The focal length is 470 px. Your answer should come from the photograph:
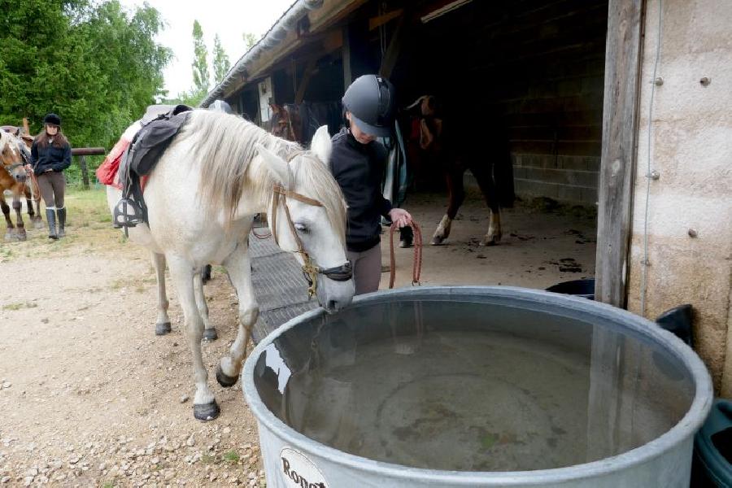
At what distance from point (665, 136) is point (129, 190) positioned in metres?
2.67

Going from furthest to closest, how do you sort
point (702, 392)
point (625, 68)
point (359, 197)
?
point (359, 197)
point (625, 68)
point (702, 392)

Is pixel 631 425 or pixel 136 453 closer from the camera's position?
pixel 631 425

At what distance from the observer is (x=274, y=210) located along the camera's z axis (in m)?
2.10

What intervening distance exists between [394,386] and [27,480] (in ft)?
6.31

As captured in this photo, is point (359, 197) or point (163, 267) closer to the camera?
point (359, 197)

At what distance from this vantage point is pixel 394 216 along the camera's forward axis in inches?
96.9

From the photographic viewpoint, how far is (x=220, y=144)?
234 cm

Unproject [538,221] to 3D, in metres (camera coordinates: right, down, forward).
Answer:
(2.40, -0.31, 6.61)

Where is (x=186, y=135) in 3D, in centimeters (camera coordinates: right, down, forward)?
(-97, -59, 256)

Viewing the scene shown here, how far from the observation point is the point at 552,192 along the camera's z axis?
7773 millimetres

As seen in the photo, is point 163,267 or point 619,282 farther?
point 163,267

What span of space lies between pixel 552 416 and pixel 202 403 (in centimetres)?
199

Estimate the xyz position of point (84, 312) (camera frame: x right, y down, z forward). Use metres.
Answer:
(-2.86, 0.70, 4.80)

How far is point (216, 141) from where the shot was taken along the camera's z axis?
2354mm

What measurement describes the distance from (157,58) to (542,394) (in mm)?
27826

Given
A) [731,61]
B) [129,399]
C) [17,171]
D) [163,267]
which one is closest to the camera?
[731,61]

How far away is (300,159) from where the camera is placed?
2.08 meters

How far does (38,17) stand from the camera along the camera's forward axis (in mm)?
16891

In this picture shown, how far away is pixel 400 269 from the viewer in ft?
16.0

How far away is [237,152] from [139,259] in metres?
5.27

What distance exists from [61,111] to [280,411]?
63.2 feet

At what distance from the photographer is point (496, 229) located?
5.55 meters
